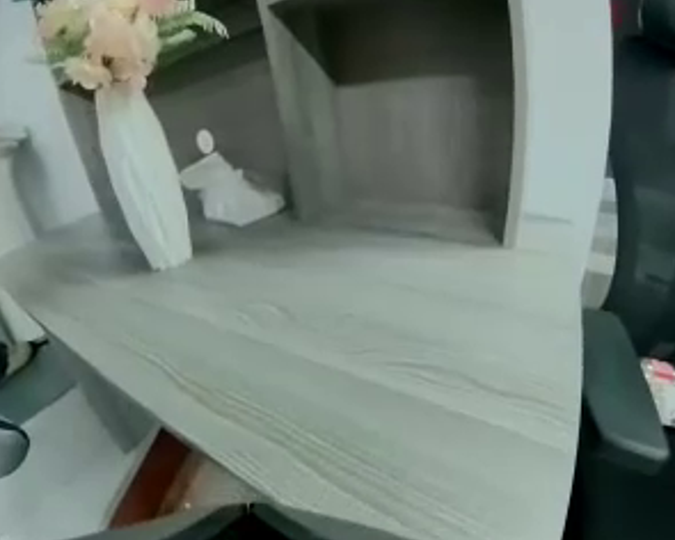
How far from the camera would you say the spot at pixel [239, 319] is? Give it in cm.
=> approx. 25.8 cm
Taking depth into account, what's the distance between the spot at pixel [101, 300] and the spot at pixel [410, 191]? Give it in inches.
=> approx. 16.5 in
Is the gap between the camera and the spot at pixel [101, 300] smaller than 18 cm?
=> no
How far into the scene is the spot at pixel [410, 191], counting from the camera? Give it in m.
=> approx. 0.499 m
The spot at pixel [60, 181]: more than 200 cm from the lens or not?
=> no
